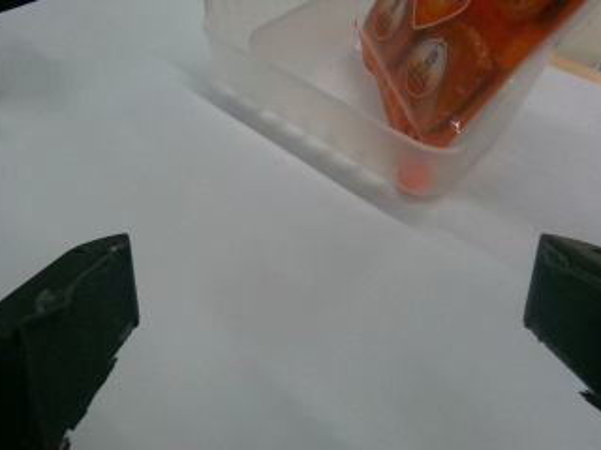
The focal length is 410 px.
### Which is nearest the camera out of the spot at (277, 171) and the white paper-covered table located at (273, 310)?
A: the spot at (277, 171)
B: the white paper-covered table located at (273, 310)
B

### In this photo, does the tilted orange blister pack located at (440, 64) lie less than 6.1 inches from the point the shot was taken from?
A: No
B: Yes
A

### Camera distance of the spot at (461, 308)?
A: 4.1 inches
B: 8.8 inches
B

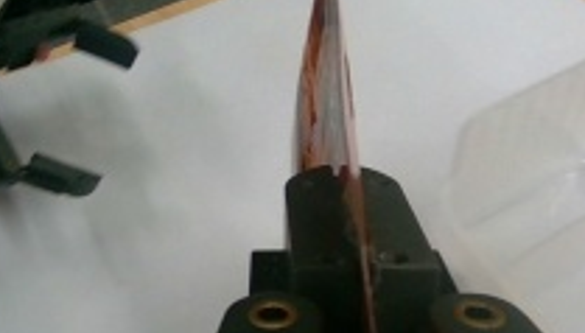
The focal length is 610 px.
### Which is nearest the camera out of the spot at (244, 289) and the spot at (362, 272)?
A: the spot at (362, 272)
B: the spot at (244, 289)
A

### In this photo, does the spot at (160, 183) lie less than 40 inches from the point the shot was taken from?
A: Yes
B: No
A

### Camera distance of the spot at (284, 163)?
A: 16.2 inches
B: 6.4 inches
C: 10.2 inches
A

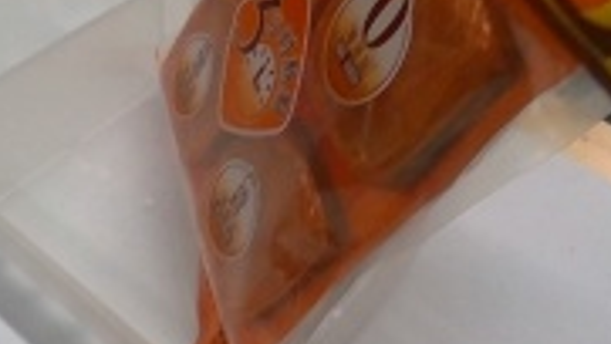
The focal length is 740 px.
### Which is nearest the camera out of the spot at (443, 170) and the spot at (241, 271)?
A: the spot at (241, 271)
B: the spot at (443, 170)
B

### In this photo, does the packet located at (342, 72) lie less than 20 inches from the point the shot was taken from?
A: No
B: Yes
B

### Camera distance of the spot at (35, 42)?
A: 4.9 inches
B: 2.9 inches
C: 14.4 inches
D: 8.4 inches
C

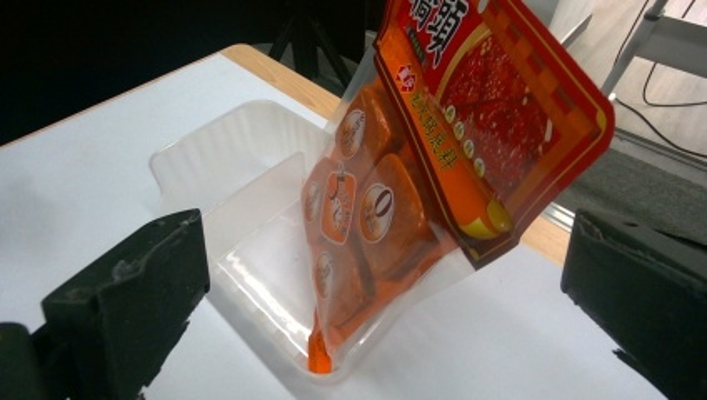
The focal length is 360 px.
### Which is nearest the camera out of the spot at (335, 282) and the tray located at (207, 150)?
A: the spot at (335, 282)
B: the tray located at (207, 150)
A

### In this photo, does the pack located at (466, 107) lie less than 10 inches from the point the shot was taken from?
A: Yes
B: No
A

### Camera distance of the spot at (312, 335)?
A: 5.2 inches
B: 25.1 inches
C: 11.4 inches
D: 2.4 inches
C

